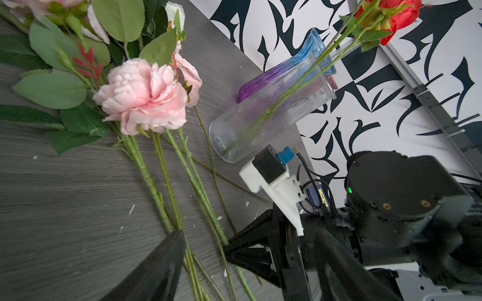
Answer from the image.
Operator: Is the pink bloom at <143, 97> further left than the gripper is? (yes/no)
Robot: Yes
Operator: The pink bloom at <143, 97>: still ahead of the fingertips after they advance 4 centimetres in the direction they face? (yes/no)
Robot: Yes
Operator: Vertically, in the gripper's view, how far is the pink bloom at <143, 97> from the jaws' center line? No need to be exact.
Robot: 6 centimetres up relative to the gripper axis.
